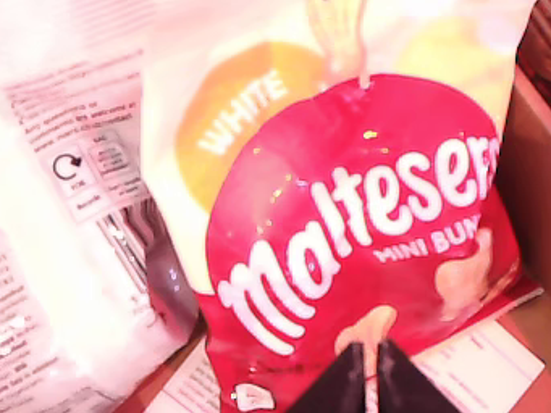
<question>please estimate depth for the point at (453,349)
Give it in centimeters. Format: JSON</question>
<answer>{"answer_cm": 25}</answer>
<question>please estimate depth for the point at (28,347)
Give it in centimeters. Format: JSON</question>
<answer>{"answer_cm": 20}</answer>
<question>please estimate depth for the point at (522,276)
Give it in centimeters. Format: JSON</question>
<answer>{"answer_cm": 26}</answer>
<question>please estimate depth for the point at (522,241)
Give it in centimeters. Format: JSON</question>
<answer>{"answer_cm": 26}</answer>
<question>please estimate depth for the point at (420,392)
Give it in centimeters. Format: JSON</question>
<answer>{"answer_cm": 11}</answer>
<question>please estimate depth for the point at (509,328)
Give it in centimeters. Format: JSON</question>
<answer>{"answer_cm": 26}</answer>
